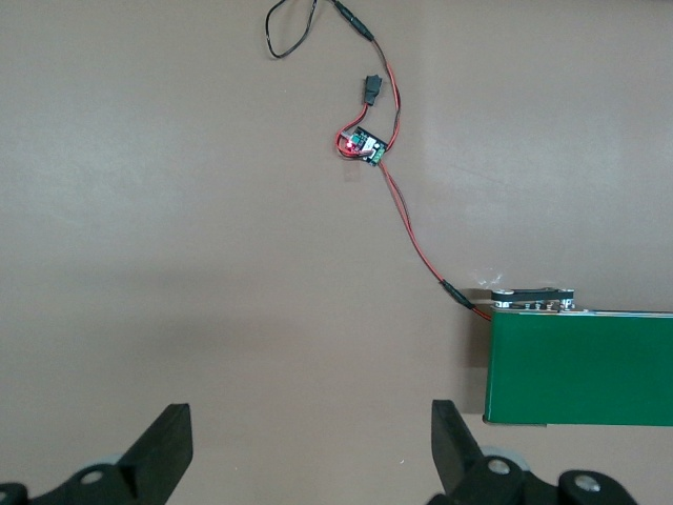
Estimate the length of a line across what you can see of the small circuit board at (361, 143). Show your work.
True span ≈ 5.1 cm
Edges: (350, 136), (382, 156)
Span in the image = √((382 - 350)² + (156 - 136)²) = 38 px
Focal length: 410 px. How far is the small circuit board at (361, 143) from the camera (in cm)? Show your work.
Depth = focal length · true span / span in the image = 410 · 5.1 / 38 = 55.0 cm
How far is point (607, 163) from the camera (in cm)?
57.1
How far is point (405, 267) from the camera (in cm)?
58.3
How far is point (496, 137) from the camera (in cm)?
56.5
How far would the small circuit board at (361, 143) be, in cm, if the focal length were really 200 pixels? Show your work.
Depth = focal length · true span / span in the image = 200 · 5.1 / 38 = 26.8 cm
